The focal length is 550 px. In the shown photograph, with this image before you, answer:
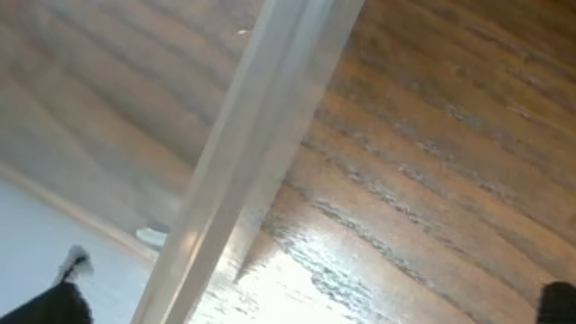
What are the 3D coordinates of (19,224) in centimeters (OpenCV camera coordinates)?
(-10.0, 2.3, 21.2)

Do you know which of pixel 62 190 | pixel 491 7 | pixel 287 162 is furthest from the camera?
pixel 62 190

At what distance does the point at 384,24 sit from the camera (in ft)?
0.538

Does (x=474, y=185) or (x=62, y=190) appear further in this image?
(x=62, y=190)

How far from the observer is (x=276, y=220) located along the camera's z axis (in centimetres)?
18.3

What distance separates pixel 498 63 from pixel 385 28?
0.034m

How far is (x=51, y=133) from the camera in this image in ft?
0.663

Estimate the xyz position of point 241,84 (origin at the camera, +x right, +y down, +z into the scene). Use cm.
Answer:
(-1.5, -2.5, 17.9)

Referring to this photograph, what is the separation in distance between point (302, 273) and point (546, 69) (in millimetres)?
98

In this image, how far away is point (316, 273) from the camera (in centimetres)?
18.2

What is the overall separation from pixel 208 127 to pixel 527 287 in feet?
0.364

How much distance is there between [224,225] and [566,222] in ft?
0.349

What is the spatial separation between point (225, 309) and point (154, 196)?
0.150 feet

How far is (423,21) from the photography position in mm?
161

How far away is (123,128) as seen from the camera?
0.635 ft

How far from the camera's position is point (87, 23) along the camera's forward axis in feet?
0.628

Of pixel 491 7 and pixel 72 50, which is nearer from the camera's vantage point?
pixel 491 7

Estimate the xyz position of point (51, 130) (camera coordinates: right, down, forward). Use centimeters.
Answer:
(-8.5, -1.2, 20.2)

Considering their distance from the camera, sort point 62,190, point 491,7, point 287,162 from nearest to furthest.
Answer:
point 491,7 → point 287,162 → point 62,190

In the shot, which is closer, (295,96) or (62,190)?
(295,96)

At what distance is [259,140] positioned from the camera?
18.0cm

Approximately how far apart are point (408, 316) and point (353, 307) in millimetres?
17

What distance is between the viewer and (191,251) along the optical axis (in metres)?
0.193
